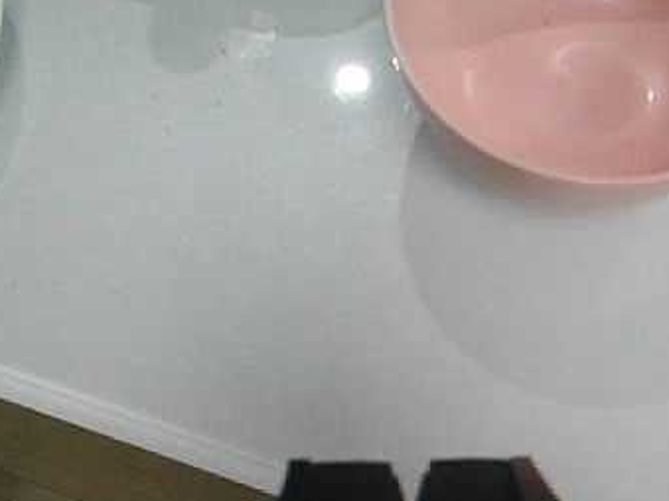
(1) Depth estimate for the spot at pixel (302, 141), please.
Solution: 36.0 centimetres.
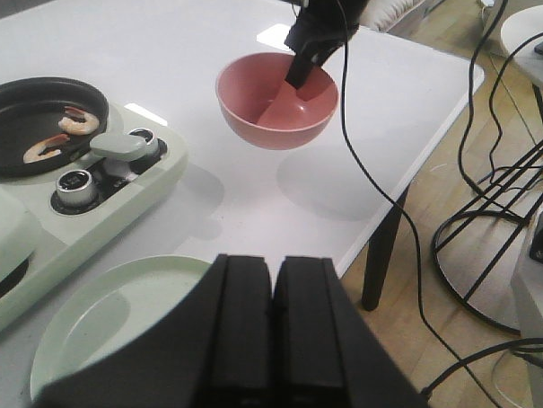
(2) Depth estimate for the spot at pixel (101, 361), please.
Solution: 7.0 centimetres.
